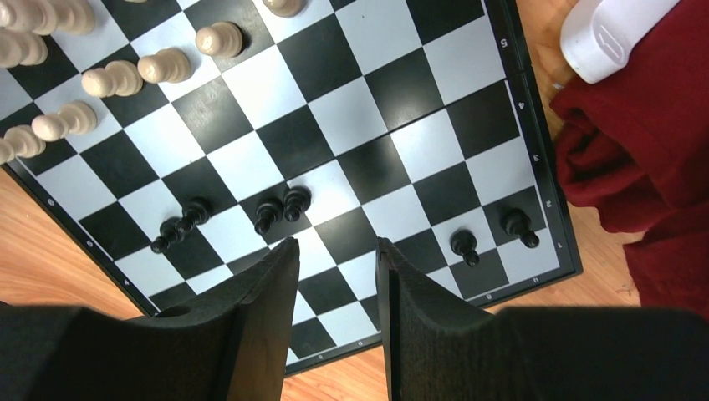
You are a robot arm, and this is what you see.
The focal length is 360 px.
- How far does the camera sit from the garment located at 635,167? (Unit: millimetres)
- 165 millimetres.
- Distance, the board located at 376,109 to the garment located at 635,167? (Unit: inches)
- 4.9 inches.
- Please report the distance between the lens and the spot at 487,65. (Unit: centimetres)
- 17.7 centimetres.
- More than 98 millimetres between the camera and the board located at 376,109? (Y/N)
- Y.
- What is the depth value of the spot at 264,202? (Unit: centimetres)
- 20.7 centimetres.
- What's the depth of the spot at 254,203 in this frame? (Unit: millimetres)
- 208 millimetres.
